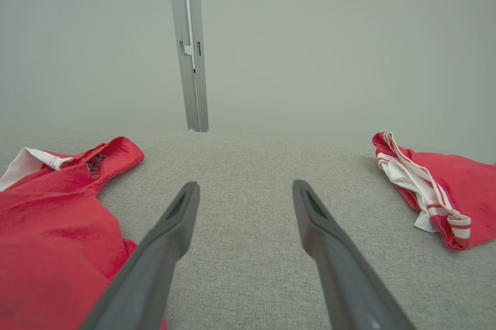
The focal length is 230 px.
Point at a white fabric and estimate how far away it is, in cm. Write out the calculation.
Position in the image: (31, 159)
Opposite edges: (24, 147), (33, 172)
Apparent size = √((33 - 24)² + (172 - 147)²) = 27 px
Physical size ≈ 3.2 cm
Depth = focal length · physical size / apparent size = 230 · 3.2 / 27 = 27.3 cm
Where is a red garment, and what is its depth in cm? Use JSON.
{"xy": [31, 248], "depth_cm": 16.1}
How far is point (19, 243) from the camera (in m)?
0.162
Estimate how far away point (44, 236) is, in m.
0.175
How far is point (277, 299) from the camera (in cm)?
18.3
